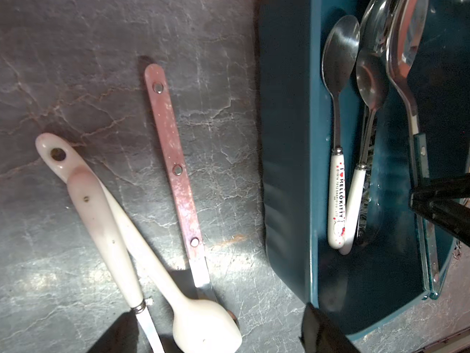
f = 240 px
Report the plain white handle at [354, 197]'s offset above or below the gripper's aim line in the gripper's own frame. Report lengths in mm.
In gripper coordinates, the vertical correction needed to align with the plain white handle at [354, 197] is 20 mm down.
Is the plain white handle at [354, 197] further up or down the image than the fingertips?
In the image, the plain white handle at [354, 197] appears further up.
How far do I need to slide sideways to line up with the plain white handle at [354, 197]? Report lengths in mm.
120 mm to the right.
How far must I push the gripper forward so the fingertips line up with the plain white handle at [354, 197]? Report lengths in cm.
The plain white handle at [354, 197]: 12.8 cm.
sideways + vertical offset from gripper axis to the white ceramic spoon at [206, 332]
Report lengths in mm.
It's 10 mm to the left and 63 mm down in the gripper's frame.
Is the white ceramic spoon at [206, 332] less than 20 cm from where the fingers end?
Yes.
